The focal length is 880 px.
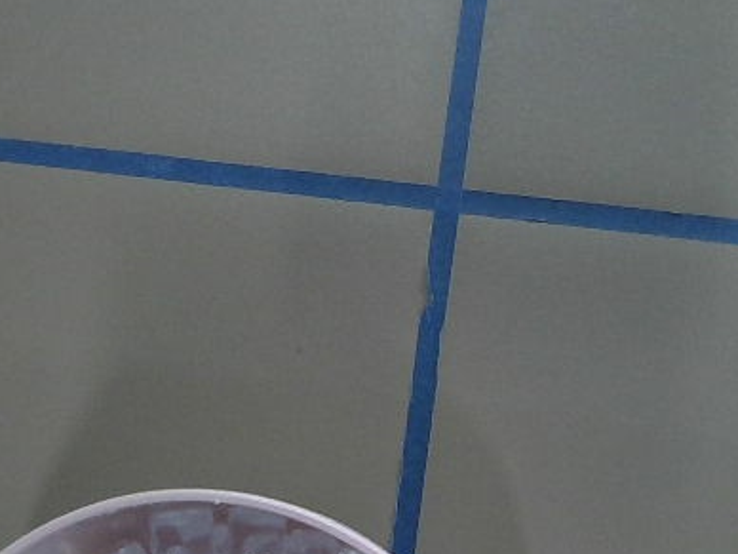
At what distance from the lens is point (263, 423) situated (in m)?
0.36

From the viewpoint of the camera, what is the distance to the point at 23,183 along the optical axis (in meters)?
0.38

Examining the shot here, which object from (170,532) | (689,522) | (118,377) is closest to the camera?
(170,532)

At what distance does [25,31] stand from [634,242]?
271 millimetres

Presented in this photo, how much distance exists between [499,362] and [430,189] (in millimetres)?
76

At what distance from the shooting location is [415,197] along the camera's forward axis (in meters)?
0.36

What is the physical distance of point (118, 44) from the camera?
37.7 centimetres

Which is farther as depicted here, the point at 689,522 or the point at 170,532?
the point at 689,522

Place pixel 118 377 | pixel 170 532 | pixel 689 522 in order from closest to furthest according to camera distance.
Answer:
pixel 170 532 → pixel 689 522 → pixel 118 377

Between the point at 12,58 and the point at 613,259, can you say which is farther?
the point at 12,58

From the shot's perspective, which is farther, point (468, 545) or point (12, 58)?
point (12, 58)

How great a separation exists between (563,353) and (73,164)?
21.9cm

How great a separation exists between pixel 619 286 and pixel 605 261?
1.1cm

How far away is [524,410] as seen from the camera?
351 millimetres

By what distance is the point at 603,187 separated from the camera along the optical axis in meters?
0.35

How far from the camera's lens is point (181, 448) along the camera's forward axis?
1.184ft

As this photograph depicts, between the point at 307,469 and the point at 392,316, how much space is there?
71 mm

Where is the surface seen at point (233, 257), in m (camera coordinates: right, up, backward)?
(-0.056, 0.008, -0.365)

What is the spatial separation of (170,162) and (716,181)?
223 millimetres

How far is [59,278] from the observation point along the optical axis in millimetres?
371

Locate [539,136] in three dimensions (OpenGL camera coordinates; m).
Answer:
(0.069, 0.057, -0.359)

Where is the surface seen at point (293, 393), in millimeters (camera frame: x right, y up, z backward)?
(-31, -48, -359)

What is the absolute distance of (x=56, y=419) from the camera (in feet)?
1.20
